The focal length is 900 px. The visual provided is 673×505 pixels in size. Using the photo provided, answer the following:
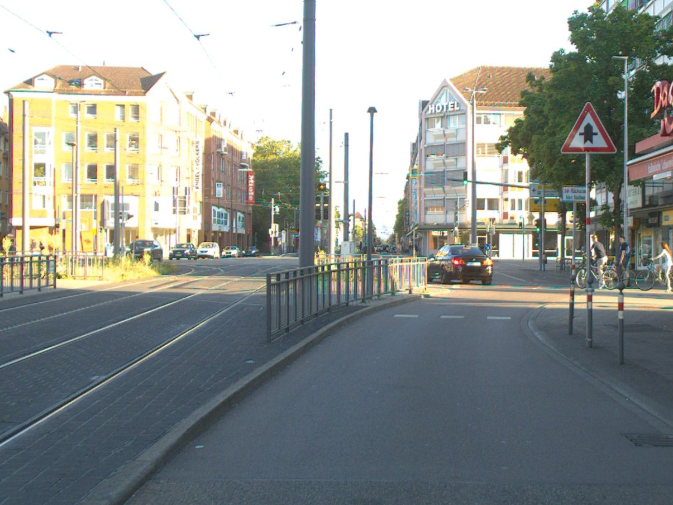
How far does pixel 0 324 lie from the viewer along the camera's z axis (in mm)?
16606

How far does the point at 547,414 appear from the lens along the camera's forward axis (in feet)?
27.0

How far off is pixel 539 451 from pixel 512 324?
1089 centimetres

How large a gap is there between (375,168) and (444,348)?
32.2 feet

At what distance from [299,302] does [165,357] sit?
370 cm

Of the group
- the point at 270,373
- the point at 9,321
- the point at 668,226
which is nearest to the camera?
the point at 270,373

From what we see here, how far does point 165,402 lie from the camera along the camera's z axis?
834 centimetres

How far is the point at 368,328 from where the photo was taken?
1667 cm

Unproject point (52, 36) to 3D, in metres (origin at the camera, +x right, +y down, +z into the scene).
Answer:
(-5.94, -4.34, 19.60)

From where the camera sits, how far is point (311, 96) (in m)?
19.6

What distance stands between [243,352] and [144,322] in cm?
532

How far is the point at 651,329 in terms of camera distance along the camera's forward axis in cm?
1563

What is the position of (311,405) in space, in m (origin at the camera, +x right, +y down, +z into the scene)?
(-0.24, 1.41, 8.82)

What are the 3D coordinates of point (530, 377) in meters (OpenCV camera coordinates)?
(2.30, 1.42, 10.57)

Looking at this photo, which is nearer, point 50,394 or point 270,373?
point 50,394

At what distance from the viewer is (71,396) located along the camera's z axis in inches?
350

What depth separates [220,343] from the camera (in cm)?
1320

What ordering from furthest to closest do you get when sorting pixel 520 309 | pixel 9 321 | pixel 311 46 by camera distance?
pixel 520 309, pixel 311 46, pixel 9 321

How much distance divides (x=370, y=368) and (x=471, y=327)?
6.28 meters

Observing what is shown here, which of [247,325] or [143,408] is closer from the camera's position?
[143,408]

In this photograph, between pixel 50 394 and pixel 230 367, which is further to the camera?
pixel 230 367

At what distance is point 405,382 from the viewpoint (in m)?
10.4

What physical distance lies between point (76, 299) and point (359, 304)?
7.74 metres
